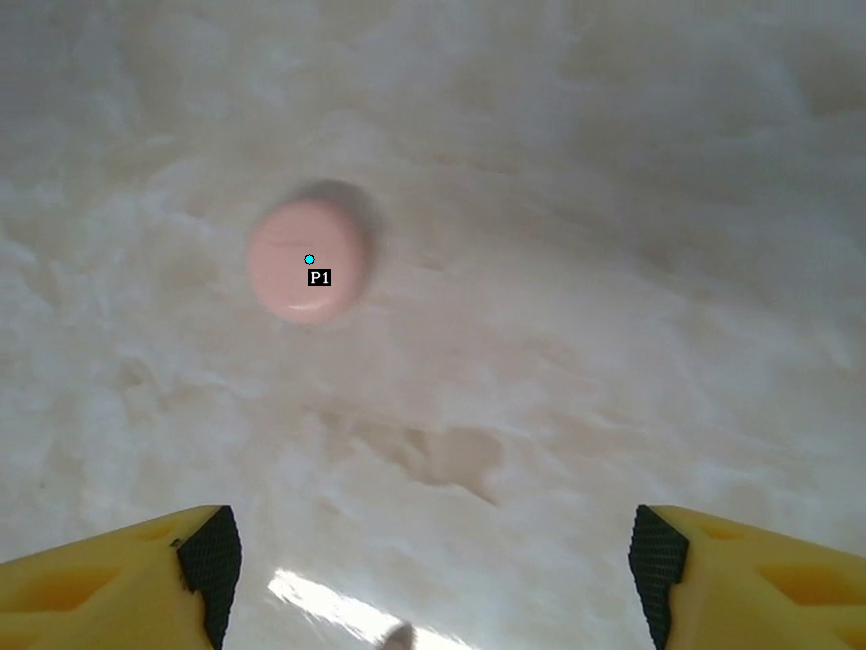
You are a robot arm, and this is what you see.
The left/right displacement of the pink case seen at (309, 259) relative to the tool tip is 5.0 cm to the left.
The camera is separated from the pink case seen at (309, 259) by 21.3 cm.
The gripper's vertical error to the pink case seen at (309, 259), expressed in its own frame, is 0.5 cm up.
